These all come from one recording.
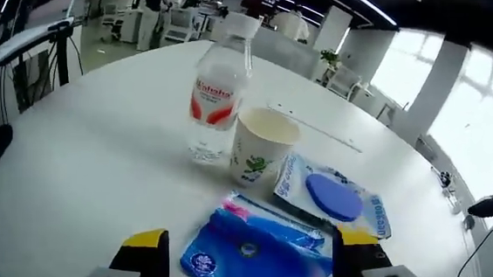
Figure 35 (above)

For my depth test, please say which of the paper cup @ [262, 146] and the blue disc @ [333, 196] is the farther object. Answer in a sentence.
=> Out of the paper cup @ [262, 146] and the blue disc @ [333, 196], the one further from the camera is the blue disc.
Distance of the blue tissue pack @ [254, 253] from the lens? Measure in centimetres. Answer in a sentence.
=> As far as I can tell, the blue tissue pack @ [254, 253] is 14.7 cm from the camera.
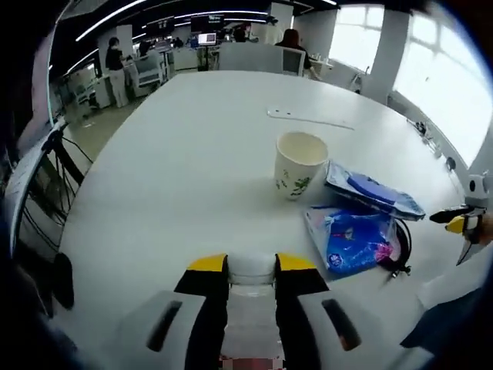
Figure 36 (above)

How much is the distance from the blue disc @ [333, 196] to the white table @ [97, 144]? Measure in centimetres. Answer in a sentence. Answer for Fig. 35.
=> The distance from the blue disc @ [333, 196] to the white table @ [97, 144] is 34.2 cm.
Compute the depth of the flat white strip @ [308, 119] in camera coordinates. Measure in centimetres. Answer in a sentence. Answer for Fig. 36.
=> Looking through the camera, the flat white strip @ [308, 119] is about 42.0 cm away.
